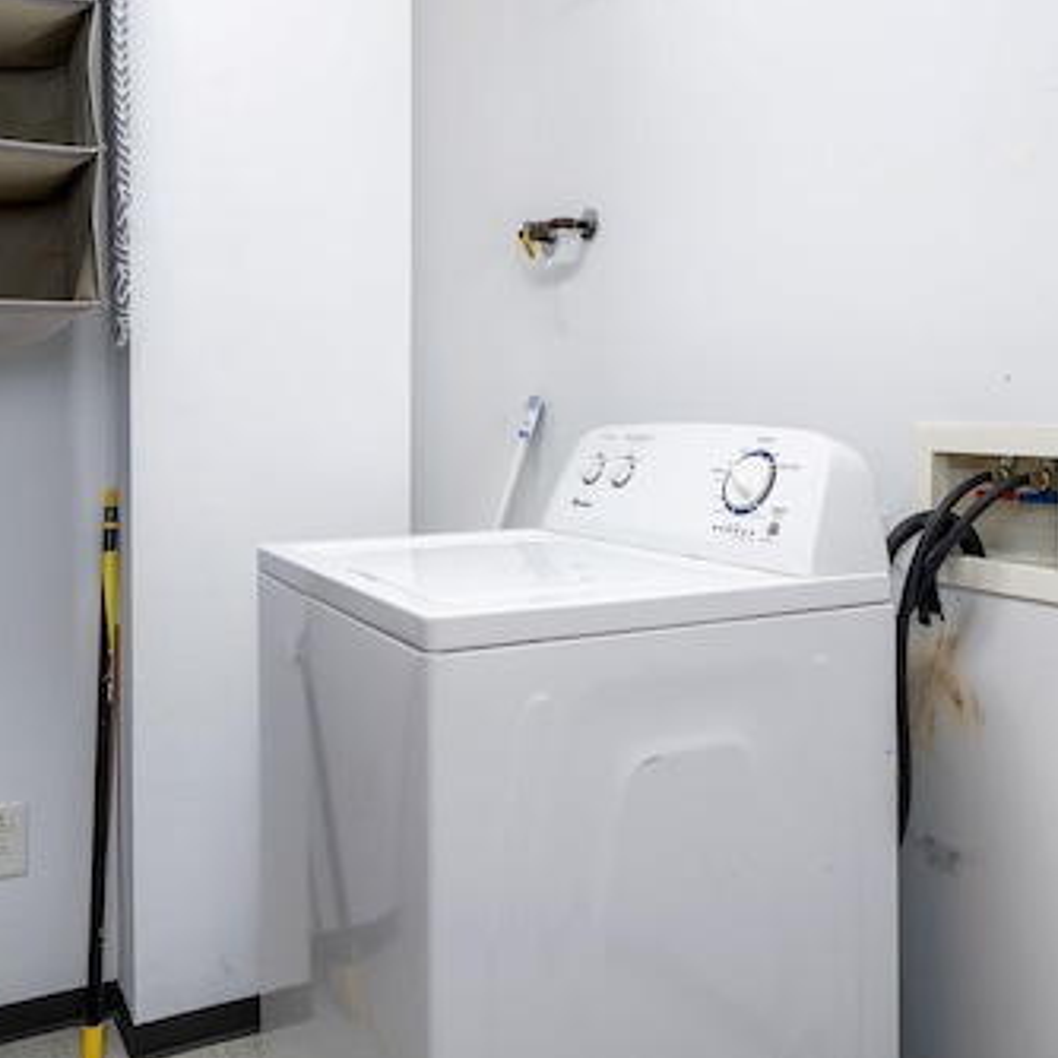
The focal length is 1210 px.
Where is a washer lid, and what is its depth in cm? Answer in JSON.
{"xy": [540, 587], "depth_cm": 132.5}
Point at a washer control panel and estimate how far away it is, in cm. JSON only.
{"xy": [723, 495], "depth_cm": 151.3}
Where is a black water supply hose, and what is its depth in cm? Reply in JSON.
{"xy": [929, 600], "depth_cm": 141.4}
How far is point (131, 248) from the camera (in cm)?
230.7
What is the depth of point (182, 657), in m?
2.333
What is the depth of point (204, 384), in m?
2.359
